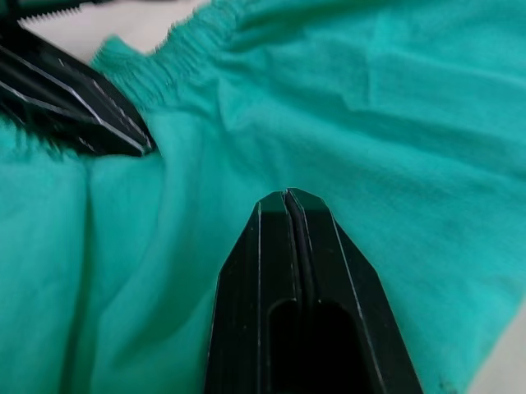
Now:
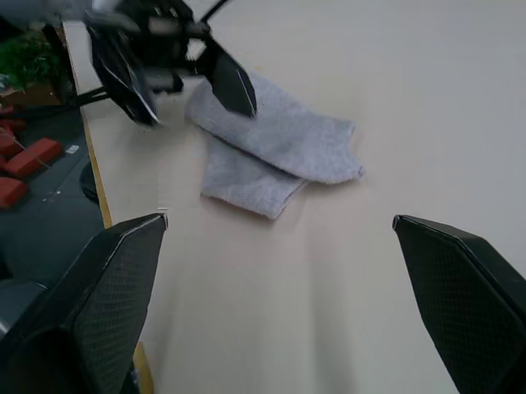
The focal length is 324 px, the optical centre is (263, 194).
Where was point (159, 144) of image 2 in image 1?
out of view
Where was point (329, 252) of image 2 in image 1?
out of view
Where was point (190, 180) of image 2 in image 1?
out of view
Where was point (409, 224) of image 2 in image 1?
on the gripper
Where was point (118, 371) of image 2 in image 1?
on the gripper
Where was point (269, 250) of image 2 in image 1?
out of view
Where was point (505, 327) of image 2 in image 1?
on the gripper
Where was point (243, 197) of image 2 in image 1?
out of view
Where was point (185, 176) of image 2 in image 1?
out of view
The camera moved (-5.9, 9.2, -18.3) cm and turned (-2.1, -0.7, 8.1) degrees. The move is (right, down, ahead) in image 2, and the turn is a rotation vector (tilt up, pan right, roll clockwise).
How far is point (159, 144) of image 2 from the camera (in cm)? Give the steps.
Match in image 1: out of view, so can't triangulate
Depth ≈ 28.1 cm
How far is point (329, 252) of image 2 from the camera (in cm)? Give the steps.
Match in image 1: out of view, so can't triangulate
Depth ≈ 18.3 cm
